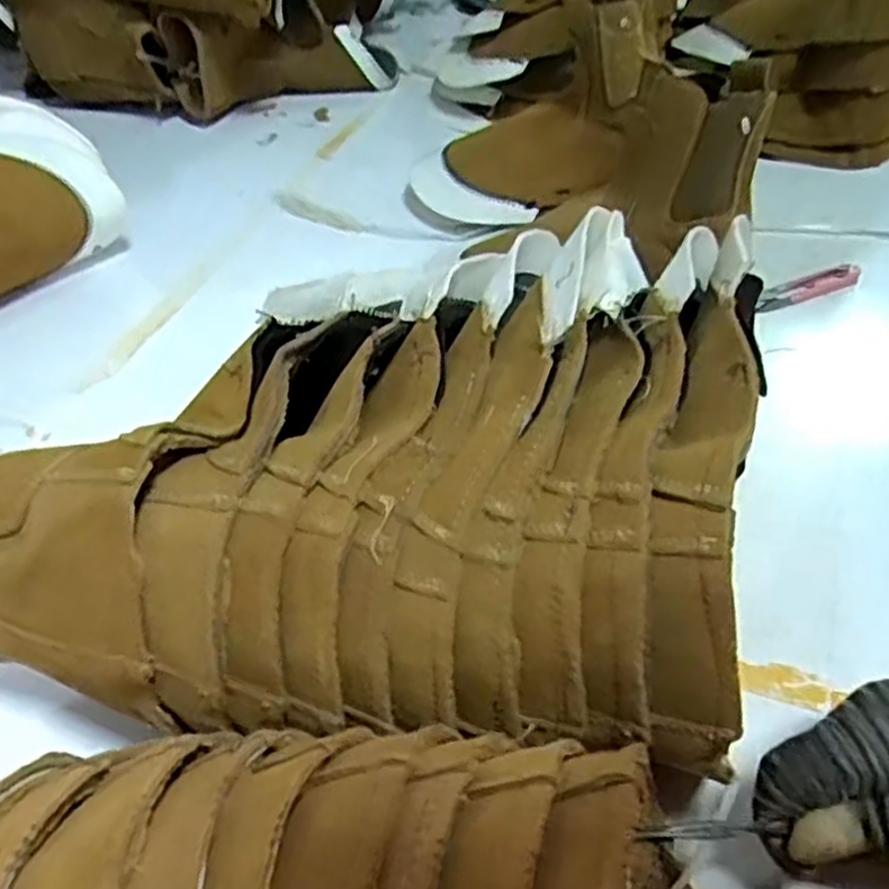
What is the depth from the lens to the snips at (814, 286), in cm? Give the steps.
Edges: (757, 304), (861, 272)
Real size parallel to the image plane ~ 8.3 cm
Size in the image = sqrt((861 - 757)**2 + (304 - 272)**2) = 109 px
Focal length ~ 830 px
Depth = focal length * real size / size in the image = 830 * 8.3 / 109 = 63.2 cm
